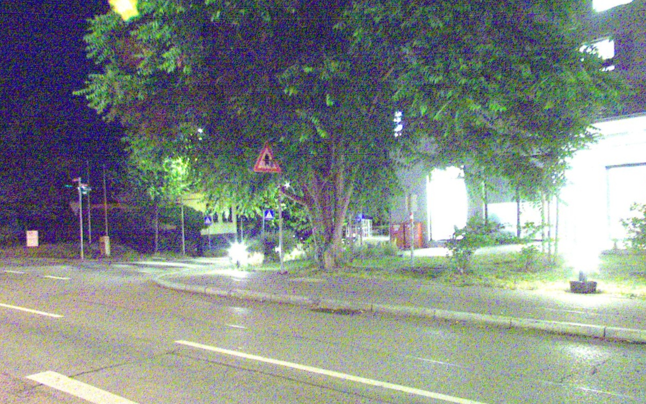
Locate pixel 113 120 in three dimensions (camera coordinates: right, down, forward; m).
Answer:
(-4.60, -1.74, 10.92)

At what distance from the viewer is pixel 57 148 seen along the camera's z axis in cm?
3281

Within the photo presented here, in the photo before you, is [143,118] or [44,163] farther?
[44,163]

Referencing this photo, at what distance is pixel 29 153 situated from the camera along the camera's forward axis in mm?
31975

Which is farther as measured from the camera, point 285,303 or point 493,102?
point 285,303

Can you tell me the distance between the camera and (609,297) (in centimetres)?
812

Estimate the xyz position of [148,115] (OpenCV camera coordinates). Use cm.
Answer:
(-387, -186, 1112)

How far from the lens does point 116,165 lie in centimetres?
3057

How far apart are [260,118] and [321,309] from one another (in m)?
4.97

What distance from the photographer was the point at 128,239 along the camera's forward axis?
37956 mm

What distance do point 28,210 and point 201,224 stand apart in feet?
42.3

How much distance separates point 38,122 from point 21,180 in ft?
12.2

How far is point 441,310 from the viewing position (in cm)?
783

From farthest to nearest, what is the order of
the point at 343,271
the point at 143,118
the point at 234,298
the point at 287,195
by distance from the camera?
the point at 287,195
the point at 343,271
the point at 143,118
the point at 234,298

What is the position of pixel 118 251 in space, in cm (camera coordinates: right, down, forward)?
(-1479, 343, 3569)

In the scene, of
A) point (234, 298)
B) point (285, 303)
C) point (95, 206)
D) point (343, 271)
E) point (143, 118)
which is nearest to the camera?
point (285, 303)

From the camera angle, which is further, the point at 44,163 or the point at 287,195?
the point at 44,163

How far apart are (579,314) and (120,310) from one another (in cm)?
720

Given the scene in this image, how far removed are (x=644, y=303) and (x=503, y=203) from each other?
14.9m

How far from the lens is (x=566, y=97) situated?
30.9ft

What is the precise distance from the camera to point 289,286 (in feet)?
34.5

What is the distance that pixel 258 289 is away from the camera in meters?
10.3

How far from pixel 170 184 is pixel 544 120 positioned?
2292 centimetres
